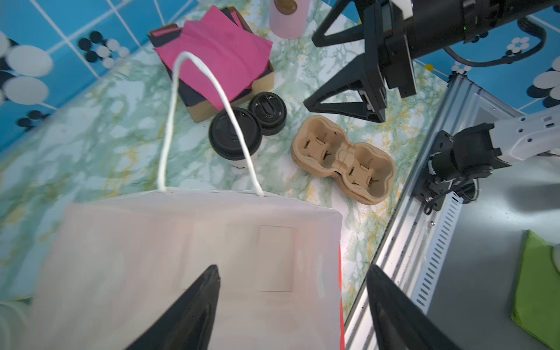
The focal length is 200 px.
the brown cardboard box at (203,110) sideways distance from gripper: Left by 184 mm.
